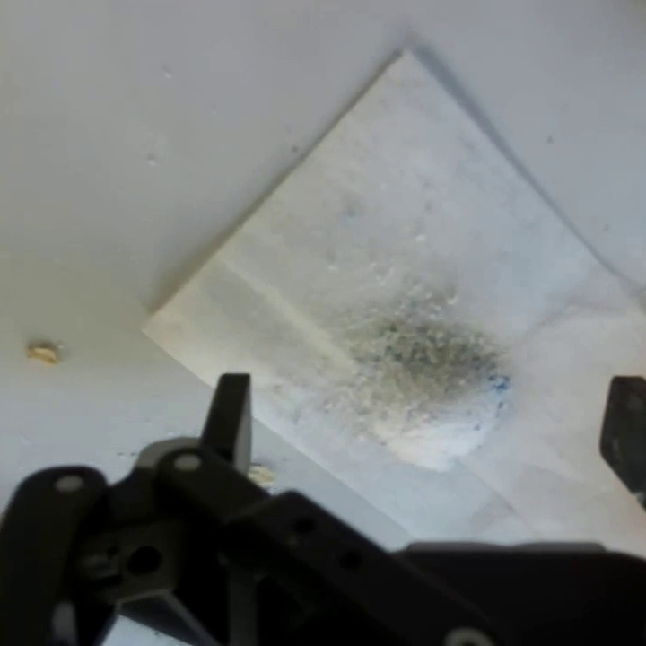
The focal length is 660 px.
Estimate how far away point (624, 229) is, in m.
0.170
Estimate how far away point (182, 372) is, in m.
0.184
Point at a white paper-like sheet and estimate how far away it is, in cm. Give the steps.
Pixel: (430, 326)
Endpoints: (357, 490), (586, 248)
Apparent span = √((586 - 357)² + (490 - 248)²) = 333 px
Physical span ≈ 9.7 cm
Depth = focal length · physical span / apparent span = 660 · 9.7 / 333 = 19.2 cm
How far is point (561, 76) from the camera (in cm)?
15.3
